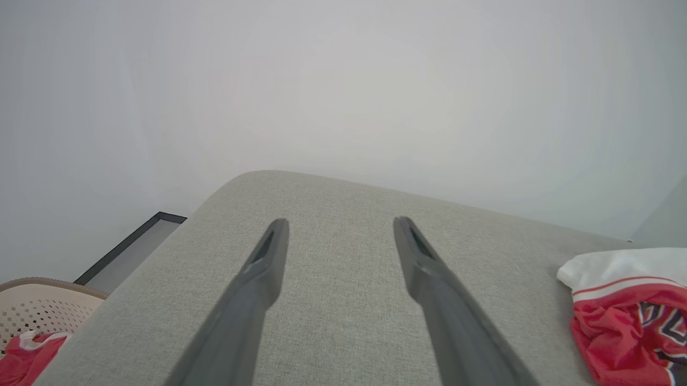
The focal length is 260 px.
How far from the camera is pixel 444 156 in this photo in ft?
2.01

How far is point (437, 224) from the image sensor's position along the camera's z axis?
16.30 inches

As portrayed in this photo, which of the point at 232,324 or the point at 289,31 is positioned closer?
the point at 232,324

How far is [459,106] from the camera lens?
559mm

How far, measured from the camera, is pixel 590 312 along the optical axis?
0.27 m

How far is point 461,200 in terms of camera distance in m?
0.66

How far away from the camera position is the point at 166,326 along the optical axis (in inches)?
9.31

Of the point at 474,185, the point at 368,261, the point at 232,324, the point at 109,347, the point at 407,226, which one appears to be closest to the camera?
the point at 232,324

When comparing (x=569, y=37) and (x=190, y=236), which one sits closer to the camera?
(x=190, y=236)

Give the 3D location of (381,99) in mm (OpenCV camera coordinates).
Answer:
(85, -182, 565)

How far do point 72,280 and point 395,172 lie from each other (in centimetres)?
80.7

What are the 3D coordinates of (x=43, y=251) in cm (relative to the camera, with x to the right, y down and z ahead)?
(-61.6, 13.7, 51.7)

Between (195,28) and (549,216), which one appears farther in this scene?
(549,216)

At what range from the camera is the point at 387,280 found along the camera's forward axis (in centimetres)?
30.3

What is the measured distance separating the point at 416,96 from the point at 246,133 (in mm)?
396

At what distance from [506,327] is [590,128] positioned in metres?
0.55

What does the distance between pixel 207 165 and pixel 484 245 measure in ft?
2.13

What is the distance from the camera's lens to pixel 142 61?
58.1 cm

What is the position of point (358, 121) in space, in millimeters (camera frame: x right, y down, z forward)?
(38, -142, 591)

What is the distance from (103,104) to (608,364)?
922 mm

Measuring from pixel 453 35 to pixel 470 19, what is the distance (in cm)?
3.8

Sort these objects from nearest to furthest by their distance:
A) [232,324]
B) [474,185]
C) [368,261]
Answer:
[232,324], [368,261], [474,185]

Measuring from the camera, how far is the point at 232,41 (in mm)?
539
